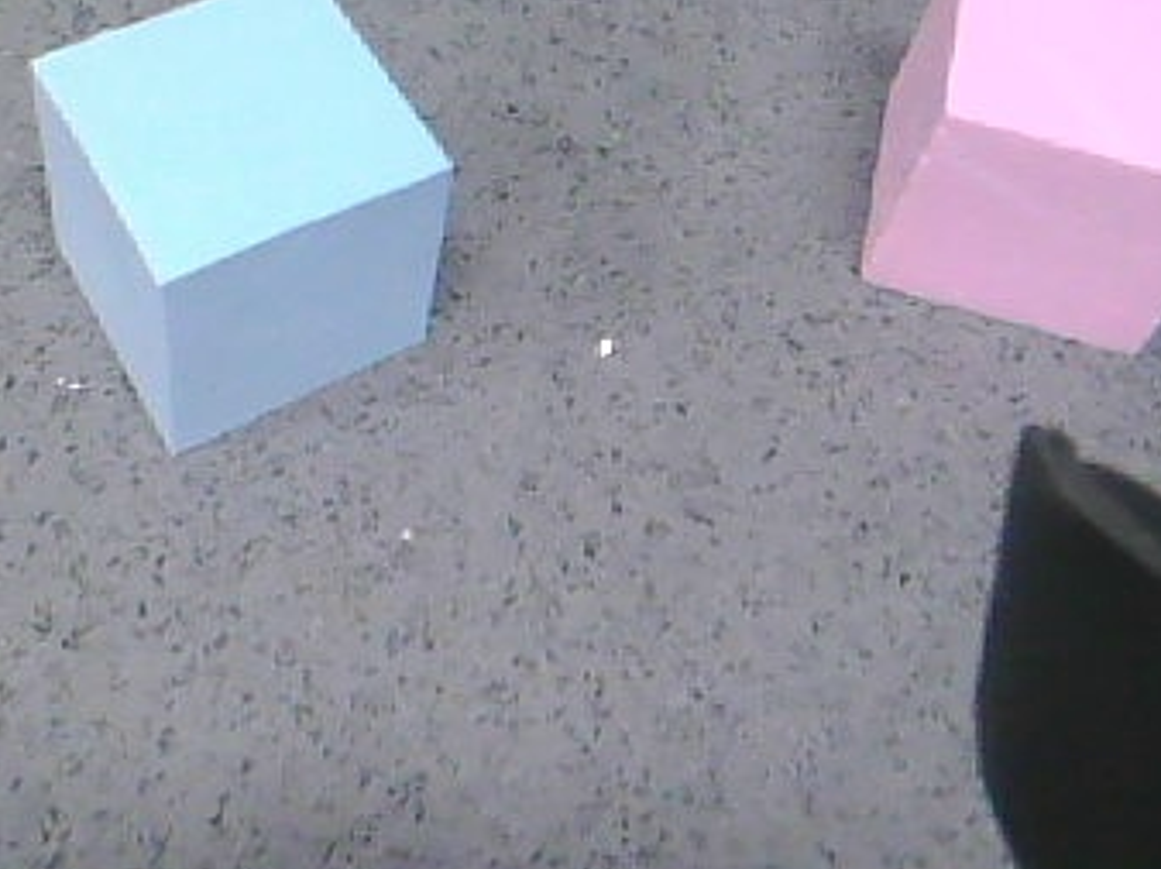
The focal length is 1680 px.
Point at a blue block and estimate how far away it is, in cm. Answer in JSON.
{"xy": [245, 180], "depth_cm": 30.7}
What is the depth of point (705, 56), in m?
0.42
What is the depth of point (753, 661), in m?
0.32
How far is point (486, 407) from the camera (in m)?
0.35
